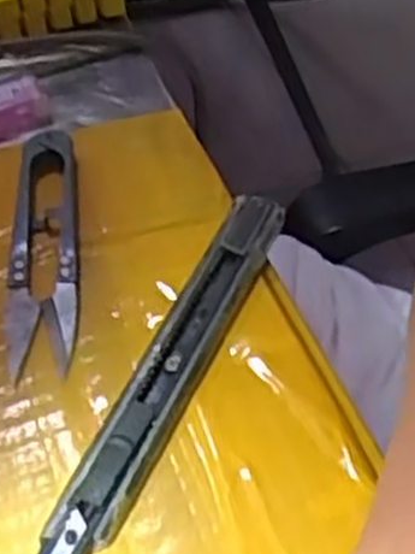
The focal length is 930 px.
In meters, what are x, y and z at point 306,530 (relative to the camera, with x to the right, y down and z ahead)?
(0.028, 0.069, 0.271)

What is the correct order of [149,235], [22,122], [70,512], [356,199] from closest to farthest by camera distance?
[70,512] → [149,235] → [22,122] → [356,199]

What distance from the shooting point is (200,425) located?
28.8cm

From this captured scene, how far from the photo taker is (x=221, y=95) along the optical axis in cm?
170.2

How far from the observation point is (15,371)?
302 mm

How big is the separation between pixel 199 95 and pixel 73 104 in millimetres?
1330

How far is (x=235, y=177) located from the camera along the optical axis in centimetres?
180.9

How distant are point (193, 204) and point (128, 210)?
2.4 cm

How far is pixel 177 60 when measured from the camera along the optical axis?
161.3 cm

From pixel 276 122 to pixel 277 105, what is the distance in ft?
0.12

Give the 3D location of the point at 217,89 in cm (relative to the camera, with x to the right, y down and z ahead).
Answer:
(1.7, -34.3, 168.7)

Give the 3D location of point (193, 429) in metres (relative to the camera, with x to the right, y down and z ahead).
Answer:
(-0.004, 0.045, 0.288)

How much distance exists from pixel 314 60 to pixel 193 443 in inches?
45.68

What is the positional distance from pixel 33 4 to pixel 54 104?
5.3 cm

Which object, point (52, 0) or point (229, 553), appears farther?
point (52, 0)

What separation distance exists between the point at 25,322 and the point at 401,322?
0.666ft

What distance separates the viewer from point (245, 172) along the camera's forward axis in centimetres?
179.5

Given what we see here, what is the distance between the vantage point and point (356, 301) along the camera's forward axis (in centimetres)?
44.5

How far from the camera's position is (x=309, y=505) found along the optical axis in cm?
27.5

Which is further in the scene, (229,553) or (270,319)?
(270,319)

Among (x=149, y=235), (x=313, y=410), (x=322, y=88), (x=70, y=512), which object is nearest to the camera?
(x=70, y=512)

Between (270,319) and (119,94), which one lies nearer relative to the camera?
(270,319)

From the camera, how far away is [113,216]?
34.4 cm
